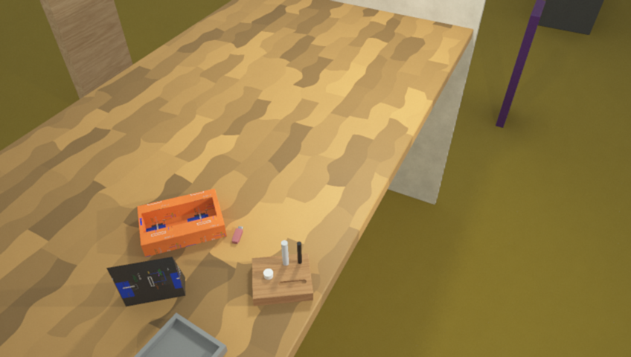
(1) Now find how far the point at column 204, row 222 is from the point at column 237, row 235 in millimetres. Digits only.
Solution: 56
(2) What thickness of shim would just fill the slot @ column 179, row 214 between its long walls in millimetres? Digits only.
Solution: 43
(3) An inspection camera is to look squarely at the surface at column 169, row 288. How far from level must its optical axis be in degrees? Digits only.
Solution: 0
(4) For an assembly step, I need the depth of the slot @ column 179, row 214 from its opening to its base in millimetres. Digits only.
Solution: 26
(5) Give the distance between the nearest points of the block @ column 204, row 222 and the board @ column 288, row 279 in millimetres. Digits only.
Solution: 74
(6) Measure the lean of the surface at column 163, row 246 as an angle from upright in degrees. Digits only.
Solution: 0
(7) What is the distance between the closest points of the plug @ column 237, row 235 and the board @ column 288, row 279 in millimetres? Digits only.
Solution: 49
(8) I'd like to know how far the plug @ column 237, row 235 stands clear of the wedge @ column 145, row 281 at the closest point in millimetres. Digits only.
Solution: 89
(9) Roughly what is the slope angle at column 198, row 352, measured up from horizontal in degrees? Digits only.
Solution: 0
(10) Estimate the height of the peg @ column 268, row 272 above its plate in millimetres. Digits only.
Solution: 8
